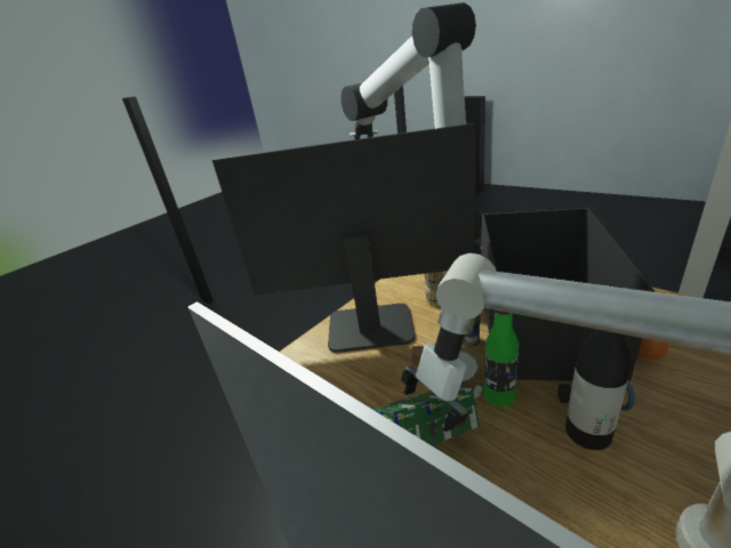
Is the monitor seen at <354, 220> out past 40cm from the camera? Yes.
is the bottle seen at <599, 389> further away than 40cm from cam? Yes.
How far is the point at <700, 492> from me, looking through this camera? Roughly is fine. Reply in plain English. Roughly 63cm.
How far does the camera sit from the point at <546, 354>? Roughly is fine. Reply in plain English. Roughly 83cm.
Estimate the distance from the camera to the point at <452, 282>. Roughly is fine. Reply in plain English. Approximately 60cm.
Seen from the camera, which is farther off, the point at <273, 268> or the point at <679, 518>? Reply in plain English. That would be the point at <273, 268>.
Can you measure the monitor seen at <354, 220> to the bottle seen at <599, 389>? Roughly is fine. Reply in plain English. About 57cm, straight-line.
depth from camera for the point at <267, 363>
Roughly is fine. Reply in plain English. It's 69cm away.
